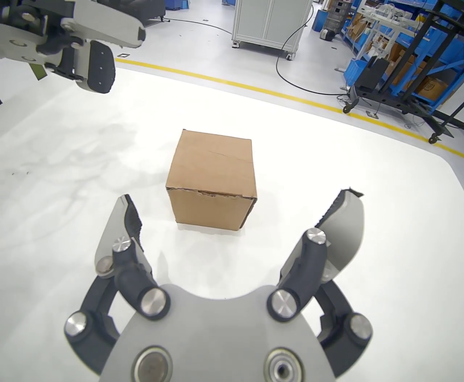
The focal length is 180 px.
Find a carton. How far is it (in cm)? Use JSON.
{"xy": [212, 181], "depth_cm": 16.4}
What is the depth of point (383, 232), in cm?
24.3
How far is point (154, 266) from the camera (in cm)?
19.2
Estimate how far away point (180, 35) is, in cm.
254.3
